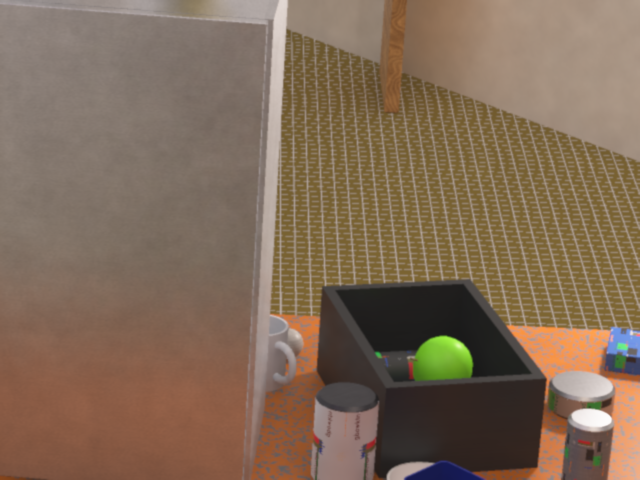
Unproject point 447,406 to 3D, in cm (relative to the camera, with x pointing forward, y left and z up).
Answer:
(285.4, -15.1, -19.7)

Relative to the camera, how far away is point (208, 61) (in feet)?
8.552

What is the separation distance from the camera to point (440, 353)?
2911 millimetres

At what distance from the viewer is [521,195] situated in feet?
18.393

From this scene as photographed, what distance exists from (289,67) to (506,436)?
3.575m

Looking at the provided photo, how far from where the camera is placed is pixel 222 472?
2.793 metres

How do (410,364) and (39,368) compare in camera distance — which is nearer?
(39,368)

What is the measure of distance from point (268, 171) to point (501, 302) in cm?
235.2

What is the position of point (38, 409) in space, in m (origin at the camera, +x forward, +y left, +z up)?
(2.778, 0.324, -0.195)

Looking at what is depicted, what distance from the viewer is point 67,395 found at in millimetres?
2769

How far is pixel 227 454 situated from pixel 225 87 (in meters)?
0.446

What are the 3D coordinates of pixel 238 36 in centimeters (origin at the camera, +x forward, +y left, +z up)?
(259.4, 8.8, 21.9)

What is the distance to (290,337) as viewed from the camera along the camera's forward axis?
10.310 ft

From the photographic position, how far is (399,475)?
285.1cm

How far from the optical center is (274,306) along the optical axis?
194.17 inches

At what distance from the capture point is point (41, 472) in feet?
9.214

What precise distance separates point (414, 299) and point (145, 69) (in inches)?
25.41

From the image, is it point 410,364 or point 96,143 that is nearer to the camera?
point 96,143

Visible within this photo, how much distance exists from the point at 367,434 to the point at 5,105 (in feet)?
1.883

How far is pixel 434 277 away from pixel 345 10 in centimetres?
156.4

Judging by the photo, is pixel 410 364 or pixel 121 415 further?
pixel 410 364
